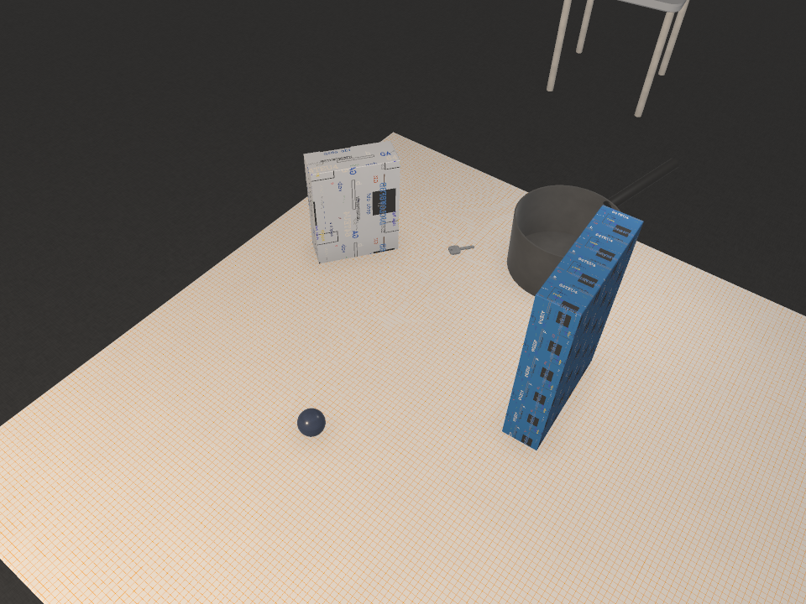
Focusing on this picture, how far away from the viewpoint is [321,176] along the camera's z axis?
1.148 meters

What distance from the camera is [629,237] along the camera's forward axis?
0.899 m

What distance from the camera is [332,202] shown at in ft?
3.921

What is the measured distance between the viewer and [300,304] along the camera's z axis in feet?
4.018

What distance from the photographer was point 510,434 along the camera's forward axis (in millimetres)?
1047

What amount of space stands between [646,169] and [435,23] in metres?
1.349

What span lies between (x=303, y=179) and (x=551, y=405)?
5.617ft

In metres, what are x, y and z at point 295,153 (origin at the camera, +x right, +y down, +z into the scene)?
(-0.403, -0.553, 2.558)

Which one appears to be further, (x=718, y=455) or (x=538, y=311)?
(x=718, y=455)

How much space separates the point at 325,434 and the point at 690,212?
1.817 m

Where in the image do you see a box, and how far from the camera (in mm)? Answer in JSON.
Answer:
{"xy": [568, 324], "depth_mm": 826}

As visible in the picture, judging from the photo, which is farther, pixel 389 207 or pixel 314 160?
pixel 389 207

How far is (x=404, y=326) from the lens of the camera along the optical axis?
119.5 centimetres

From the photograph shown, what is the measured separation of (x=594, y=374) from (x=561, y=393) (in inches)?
6.98

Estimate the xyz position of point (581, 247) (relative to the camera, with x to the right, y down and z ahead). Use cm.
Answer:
(23.0, -7.0, 88.4)

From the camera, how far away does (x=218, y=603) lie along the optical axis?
2.876 feet

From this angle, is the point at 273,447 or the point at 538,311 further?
the point at 273,447

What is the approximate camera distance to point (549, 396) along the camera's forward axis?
0.935 metres
